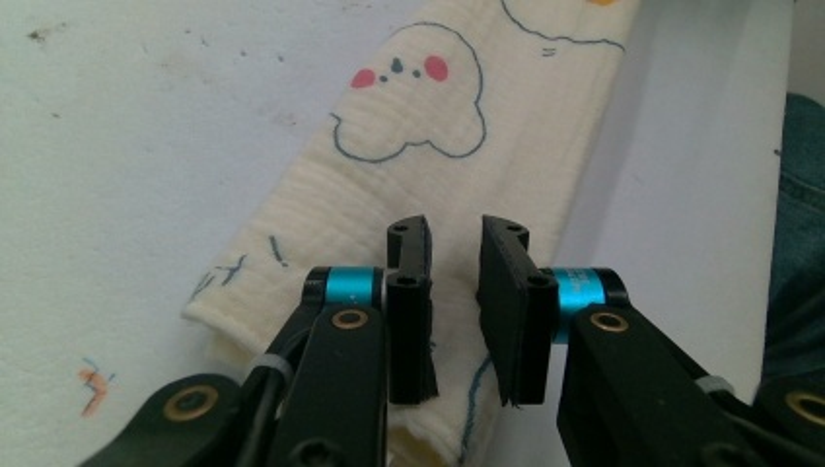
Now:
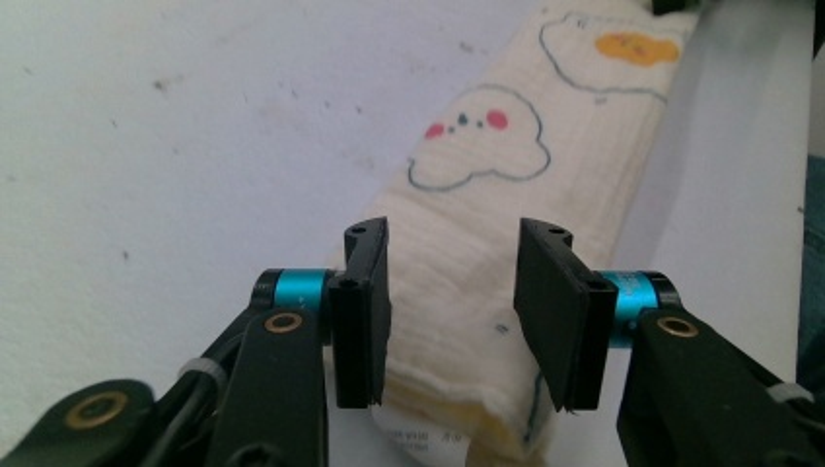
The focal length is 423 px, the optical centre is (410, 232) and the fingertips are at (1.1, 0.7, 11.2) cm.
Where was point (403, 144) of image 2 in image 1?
[330, 97]
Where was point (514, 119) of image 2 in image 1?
[455, 70]
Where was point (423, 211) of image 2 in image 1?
[351, 186]
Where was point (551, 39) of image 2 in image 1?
out of view
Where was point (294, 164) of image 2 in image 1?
[202, 125]
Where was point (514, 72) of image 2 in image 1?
[458, 8]
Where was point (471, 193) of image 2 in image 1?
[405, 166]
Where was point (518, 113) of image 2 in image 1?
[459, 62]
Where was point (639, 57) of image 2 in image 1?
out of view
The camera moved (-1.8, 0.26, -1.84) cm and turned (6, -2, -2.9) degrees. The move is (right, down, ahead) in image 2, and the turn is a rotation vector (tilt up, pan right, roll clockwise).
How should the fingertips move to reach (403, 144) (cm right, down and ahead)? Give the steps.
In image 1: (330, 97)
Lens distortion: small
Without the rotation = (330, 97) rotated by (-6, 2, 2.9) degrees = (353, 142)
Disparity in x = 353 - 403 = -50 px
Pixels from centre = 353 - 410 = -57 px
Depth = (focal length * move right - pixels from centre * move ahead) / disparity = (423 * (-1.8) - (-57) * (-1.84)) / (-50) = (-761.4 - 104.88) / (-50) = -866.28 / (-50) = 17.3 cm
Right of the camera = (x - centre x) * depth / focal length = (403 - 410) * 17.3 / 423 = -0.3 cm
Down from the camera = (y - centre y) * depth / focal length = (144 - 232) * 17.3 / 423 = -3.6 cm
From the fingertips = (right, down, depth) - fingertips = (-0.3, -3.6, 17.3) - (1.1, 0.7, 11.2) = (-1.4, -4.3, 6.1) cm
Between the fingers? no
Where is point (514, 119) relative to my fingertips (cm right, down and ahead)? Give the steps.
In image 1: (455, 70)
Lens distortion: small
Without the rotation = (455, 70) rotated by (-6, 2, 2.9) degrees = (475, 121)
Disparity in x = 475 - 514 = -39 px
Pixels from centre = 475 - 410 = 65 px
Depth = (focal length * move right - pixels from centre * move ahead) / disparity = (423 * (-1.8) - 65 * (-1.84)) / (-39) = (-761.4 - (-119.6)) / (-39) = -641.8 / (-39) = 16.5 cm
Right of the camera = (x - centre x) * depth / focal length = (514 - 410) * 16.5 / 423 = 4.1 cm
Down from the camera = (y - centre y) * depth / focal length = (119 - 232) * 16.5 / 423 = -4.4 cm
From the fingertips = (right, down, depth) - fingertips = (4.1, -4.4, 16.5) - (1.1, 0.7, 11.2) = (3.0, -5.1, 5.3) cm
Between the fingers? no
